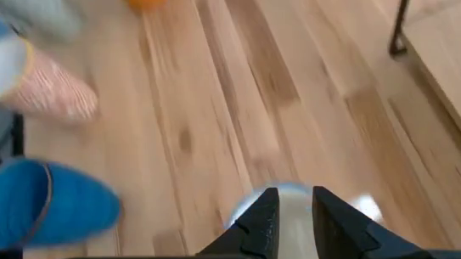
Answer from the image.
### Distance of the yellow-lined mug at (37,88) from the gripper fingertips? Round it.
About 36 centimeters from the yellow-lined mug at (37,88).

